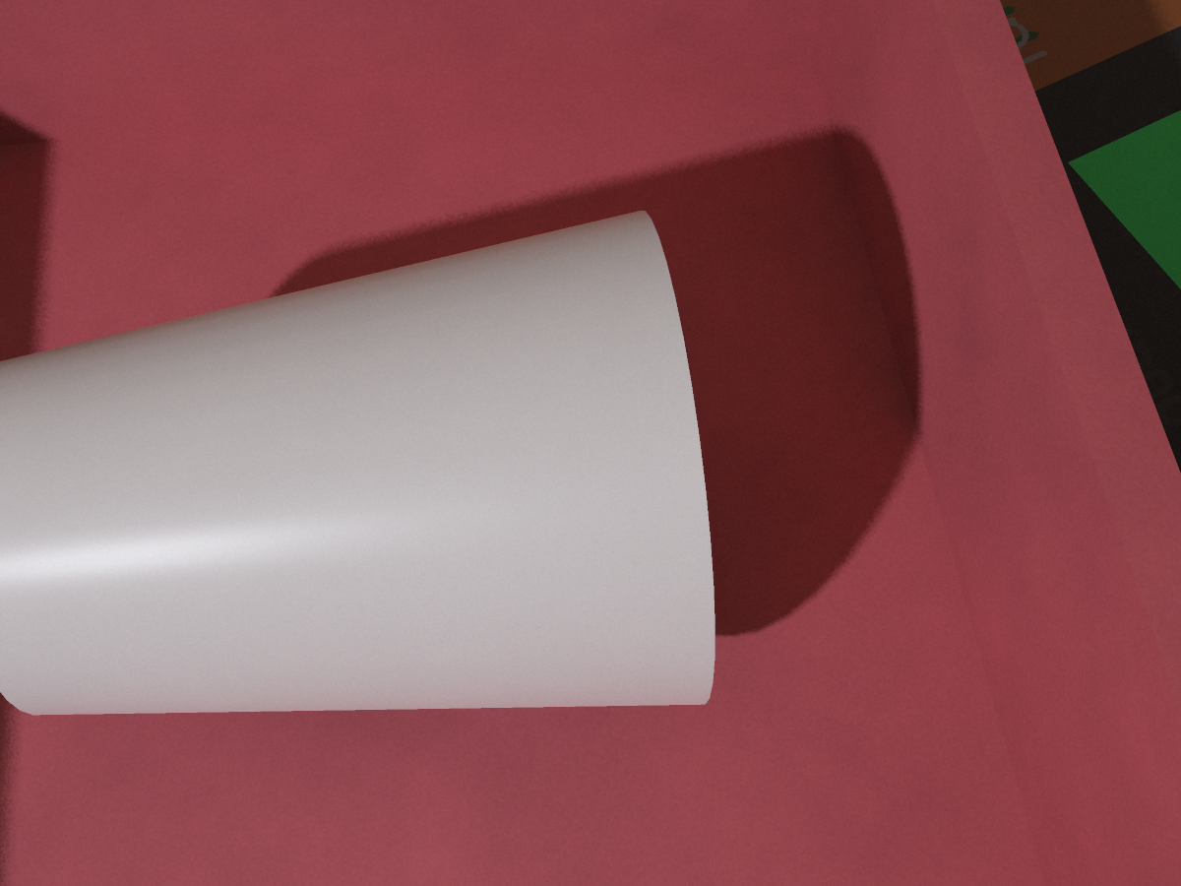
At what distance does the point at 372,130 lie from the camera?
1.039 feet

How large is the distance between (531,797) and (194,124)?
18.4cm

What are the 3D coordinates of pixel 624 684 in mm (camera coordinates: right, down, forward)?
(5, 38, 203)

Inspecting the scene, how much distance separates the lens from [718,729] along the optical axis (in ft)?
0.816

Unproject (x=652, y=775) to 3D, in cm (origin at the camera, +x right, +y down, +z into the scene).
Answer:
(1.2, 6.3, 24.5)

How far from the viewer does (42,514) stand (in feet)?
0.626

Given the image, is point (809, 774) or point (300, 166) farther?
point (300, 166)

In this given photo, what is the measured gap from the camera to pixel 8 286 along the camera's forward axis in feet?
0.972

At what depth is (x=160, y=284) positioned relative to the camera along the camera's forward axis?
0.296 meters

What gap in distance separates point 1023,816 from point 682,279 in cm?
13.4

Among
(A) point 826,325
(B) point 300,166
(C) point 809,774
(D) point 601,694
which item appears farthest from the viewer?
(B) point 300,166

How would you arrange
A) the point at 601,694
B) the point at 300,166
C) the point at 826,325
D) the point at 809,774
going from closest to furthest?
the point at 601,694
the point at 809,774
the point at 826,325
the point at 300,166

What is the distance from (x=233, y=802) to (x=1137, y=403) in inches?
6.82

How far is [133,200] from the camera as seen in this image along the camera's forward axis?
307 mm

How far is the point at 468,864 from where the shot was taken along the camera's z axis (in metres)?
0.237

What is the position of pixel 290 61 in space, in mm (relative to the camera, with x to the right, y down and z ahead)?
(-70, -89, 304)

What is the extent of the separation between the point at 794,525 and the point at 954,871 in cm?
7.3

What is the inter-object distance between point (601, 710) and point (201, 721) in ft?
0.253

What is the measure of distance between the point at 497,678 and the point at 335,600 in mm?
29

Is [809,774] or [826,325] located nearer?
[809,774]

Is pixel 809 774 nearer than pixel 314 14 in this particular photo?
Yes

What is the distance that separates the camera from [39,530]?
0.191 meters

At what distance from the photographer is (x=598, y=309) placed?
193mm
